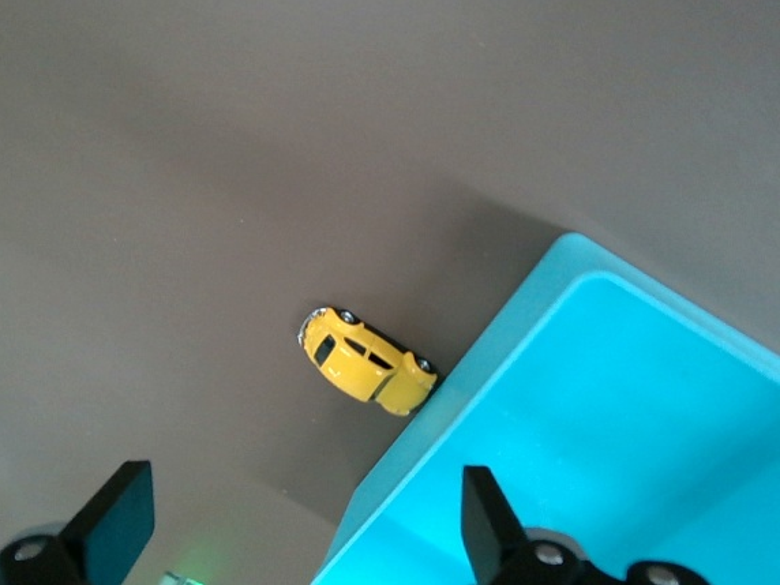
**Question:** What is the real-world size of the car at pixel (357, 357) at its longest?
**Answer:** Roughly 11.0 centimetres.

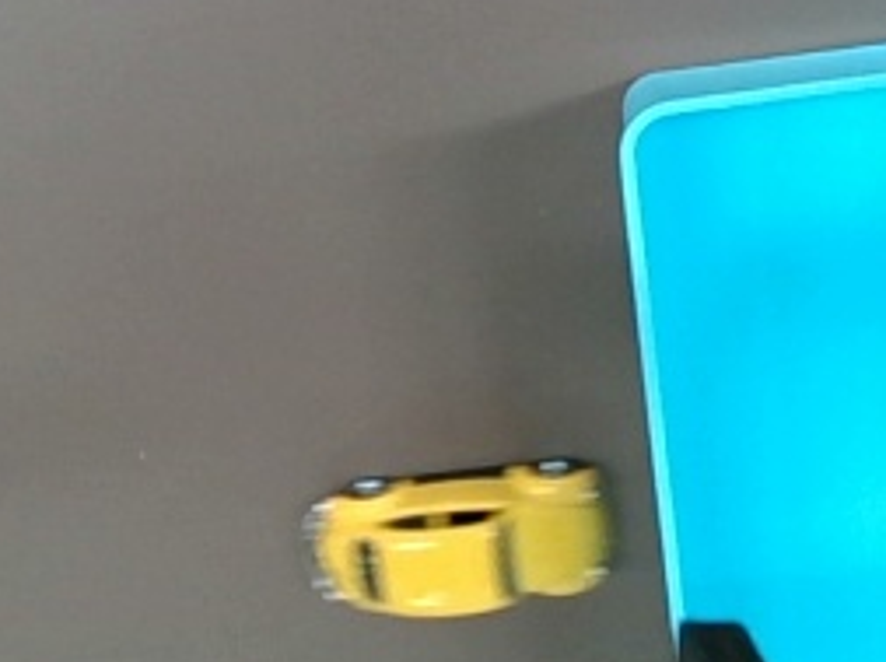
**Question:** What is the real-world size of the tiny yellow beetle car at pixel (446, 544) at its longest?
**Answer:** Roughly 11.2 centimetres.

